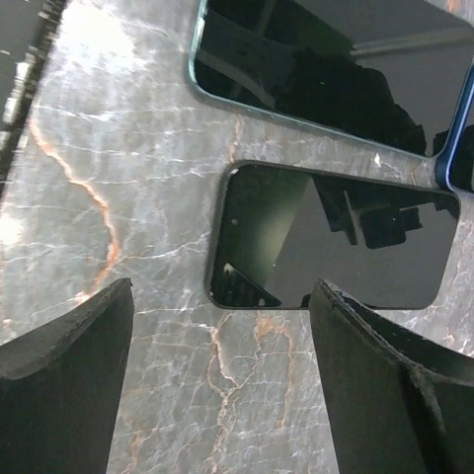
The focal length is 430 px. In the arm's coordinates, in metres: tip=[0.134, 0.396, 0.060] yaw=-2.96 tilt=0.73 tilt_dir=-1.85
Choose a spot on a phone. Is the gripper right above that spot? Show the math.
Phone: at (310, 226)
Going straight down, the gripper lands at: (179, 247)
Offset right in the picture ≈ 0.064 m
Offset up in the picture ≈ 0.006 m
Picture right, in the arm's axes = (cos(yaw), sin(yaw)) = (cos(-2.96), sin(-2.96)) = (-0.984, -0.181)
Picture up, in the arm's axes = (-sin(yaw), cos(yaw)) = (0.181, -0.984)
Move = offset right × picture right + offset up × picture up = 0.064 × (-0.984, -0.181) + 0.006 × (0.181, -0.984) = (-0.062, -0.017) m
Target = tip + move = (0.134, 0.396) + (-0.062, -0.017) = (0.072, 0.379) m
Length of the move = √((-0.062)² + (-0.017)²) = 0.064 m
Lined up (within 0.02 m)? 0.064 ≥ 0.02, so no
